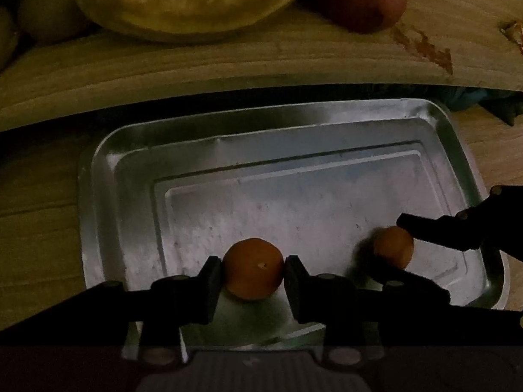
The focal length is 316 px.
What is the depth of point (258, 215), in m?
0.196
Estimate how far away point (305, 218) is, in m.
0.200
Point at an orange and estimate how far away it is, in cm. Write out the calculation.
Pixel: (253, 269)
Opposite edges: (253, 237), (253, 301)
Apparent size = 301 − 237 = 64 px
True size ≈ 3.5 cm
Depth = focal length × true size / apparent size = 316 × 3.5 / 64 = 17.3 cm
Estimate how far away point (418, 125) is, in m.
0.248
